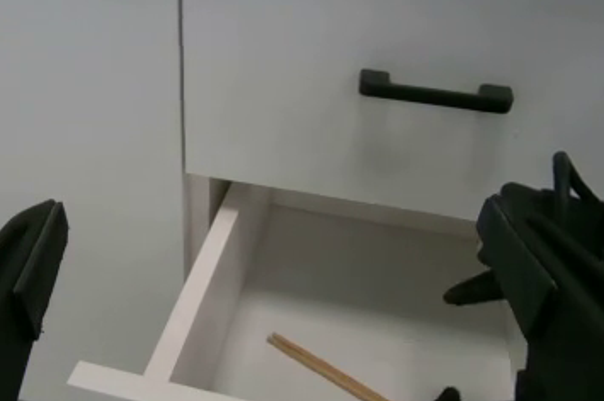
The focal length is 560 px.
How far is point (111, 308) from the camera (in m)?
0.60
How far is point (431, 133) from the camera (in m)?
0.41
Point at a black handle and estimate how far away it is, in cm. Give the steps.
Pixel: (494, 99)
Opposite edges: (359, 82), (512, 101)
Size in pixels = √((512 - 359)² + (101 - 82)²) = 154 px
Real size ≈ 10.2 cm
Depth = focal length · real size / size in pixels = 560 · 10.2 / 154 = 37.1 cm
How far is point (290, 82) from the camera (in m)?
0.41
